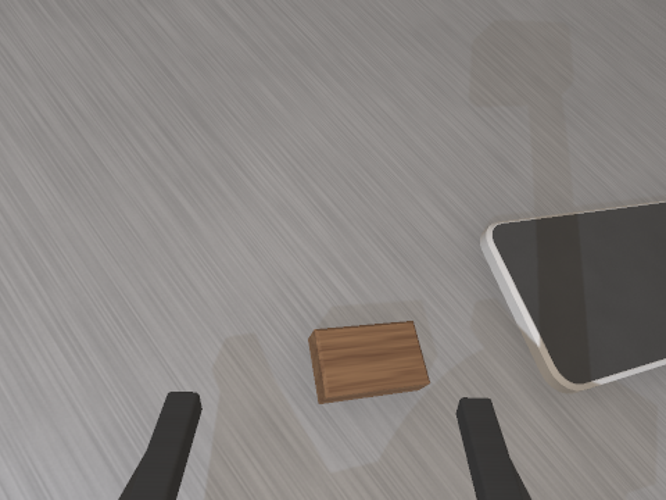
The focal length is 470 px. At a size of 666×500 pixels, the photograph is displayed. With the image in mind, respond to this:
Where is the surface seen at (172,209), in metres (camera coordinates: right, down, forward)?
(-0.059, -0.015, 0.173)

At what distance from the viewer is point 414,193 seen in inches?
8.21

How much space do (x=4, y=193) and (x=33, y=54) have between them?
7.0 cm

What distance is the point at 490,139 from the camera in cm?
24.1

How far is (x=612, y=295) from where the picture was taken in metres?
0.198

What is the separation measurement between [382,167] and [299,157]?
3.8 cm

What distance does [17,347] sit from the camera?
0.450 ft

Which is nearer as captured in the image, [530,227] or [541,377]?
[541,377]

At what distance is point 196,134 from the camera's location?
0.193 metres

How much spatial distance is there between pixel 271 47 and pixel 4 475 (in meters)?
0.201

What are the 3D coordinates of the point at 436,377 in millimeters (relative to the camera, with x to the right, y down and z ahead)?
(37, 46, 167)

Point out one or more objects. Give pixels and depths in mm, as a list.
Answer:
- block (366,361): 151 mm
- phone (627,288): 203 mm

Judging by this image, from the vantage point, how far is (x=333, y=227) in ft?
0.617

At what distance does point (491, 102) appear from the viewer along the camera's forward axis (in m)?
0.258

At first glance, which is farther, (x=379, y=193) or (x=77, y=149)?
(x=379, y=193)

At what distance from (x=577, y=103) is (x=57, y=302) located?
11.32 inches

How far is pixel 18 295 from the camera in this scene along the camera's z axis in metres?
0.144

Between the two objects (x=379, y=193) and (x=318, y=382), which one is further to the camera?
(x=379, y=193)
